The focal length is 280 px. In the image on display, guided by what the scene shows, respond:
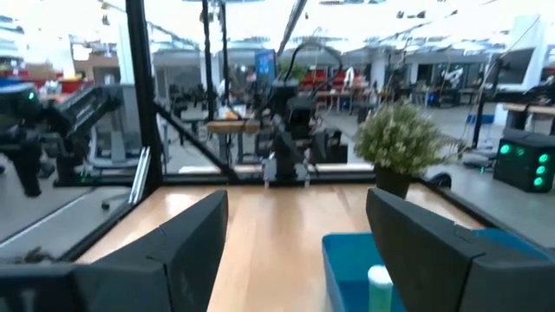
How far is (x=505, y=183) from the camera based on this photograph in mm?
2841

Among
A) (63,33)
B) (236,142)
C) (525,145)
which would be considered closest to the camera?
(236,142)

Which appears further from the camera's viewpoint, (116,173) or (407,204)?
(116,173)

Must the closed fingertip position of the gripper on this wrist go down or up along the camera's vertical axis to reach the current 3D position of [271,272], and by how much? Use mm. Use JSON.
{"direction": "down", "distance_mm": 148}

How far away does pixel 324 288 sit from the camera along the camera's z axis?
37.1 cm

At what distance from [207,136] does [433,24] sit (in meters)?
3.781

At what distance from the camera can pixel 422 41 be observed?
3.995m

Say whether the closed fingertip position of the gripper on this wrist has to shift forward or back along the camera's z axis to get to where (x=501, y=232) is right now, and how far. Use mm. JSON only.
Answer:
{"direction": "forward", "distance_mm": 273}

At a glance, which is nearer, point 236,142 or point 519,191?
point 236,142

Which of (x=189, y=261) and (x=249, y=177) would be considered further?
(x=249, y=177)

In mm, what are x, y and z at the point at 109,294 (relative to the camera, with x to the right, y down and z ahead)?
(-25, 21, 41)

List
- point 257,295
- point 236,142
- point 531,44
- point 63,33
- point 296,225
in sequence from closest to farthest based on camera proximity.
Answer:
point 257,295 → point 296,225 → point 236,142 → point 531,44 → point 63,33

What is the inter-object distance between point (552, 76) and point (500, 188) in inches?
50.26

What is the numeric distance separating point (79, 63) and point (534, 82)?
5.245 m

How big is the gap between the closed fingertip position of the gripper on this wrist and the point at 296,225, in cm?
44.6

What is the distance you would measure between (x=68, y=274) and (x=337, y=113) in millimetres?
4402

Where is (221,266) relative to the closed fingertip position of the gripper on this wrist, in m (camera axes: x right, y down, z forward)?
(-0.094, 0.145, 0.308)

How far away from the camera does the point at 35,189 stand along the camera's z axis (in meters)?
0.662

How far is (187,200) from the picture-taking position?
0.666 m

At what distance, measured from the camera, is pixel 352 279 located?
15.23 inches

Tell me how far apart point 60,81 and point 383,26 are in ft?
13.979

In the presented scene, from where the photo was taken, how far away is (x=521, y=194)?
257.8 centimetres

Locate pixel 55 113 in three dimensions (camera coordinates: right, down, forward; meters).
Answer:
(-0.553, -0.108, 0.690)

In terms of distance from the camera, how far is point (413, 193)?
0.685m

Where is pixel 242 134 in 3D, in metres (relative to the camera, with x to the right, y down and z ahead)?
(-0.236, -0.148, 1.892)

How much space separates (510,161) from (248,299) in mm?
3394

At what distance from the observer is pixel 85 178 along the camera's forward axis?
764 millimetres
